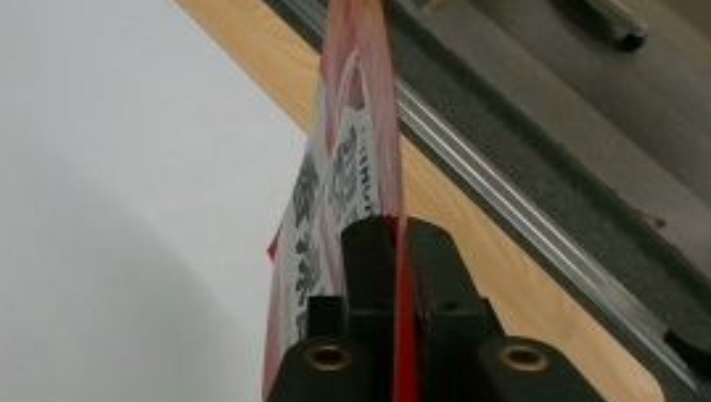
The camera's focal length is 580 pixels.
Depth-wise, the point at (619, 160) or the point at (85, 99): which comes first?
a. the point at (85, 99)
b. the point at (619, 160)
a
How far is the point at (133, 376) located from the point at (445, 104)?
a. 3.9 feet
b. 2.4 feet
a
Give the depth of the point at (503, 96) relative to the camera.
a. 9.1 feet
b. 4.9 feet
c. 2.6 feet
d. 16.9 feet
b
Depth of the point at (122, 300) from the viewer?
a. 0.7 feet
b. 1.2 feet
c. 0.3 feet
d. 0.5 feet
b
